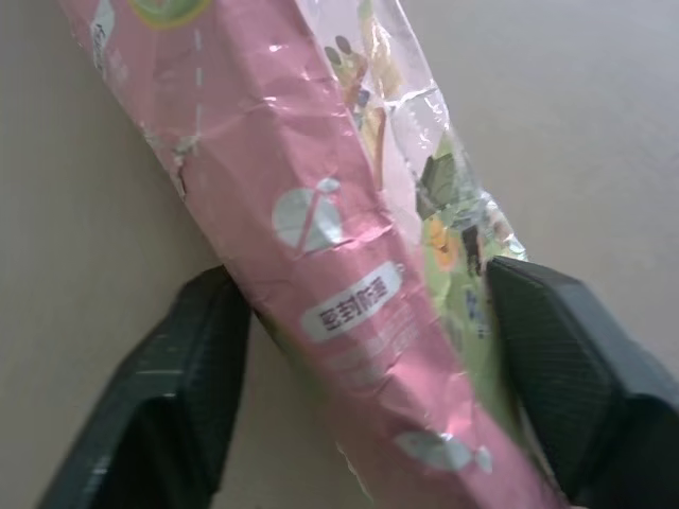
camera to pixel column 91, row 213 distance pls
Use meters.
0.089

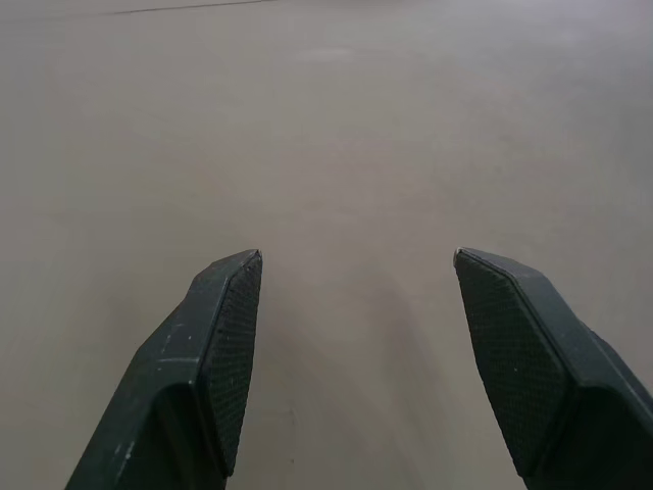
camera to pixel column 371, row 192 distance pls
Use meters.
0.156

